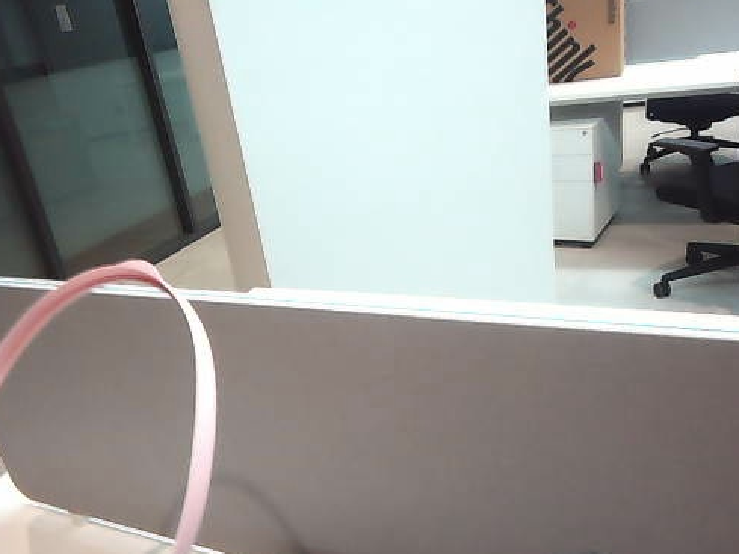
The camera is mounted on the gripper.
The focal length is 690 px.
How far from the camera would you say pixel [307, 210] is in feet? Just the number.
6.7
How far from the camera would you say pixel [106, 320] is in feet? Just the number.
2.2
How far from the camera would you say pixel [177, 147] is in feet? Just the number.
14.0
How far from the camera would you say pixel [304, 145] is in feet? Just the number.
6.5
